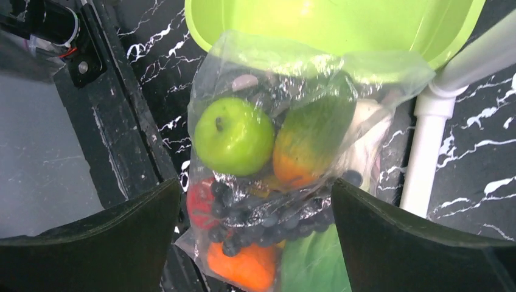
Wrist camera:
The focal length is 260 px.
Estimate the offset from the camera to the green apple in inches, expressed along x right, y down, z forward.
(-0.8, -0.6, 9.1)
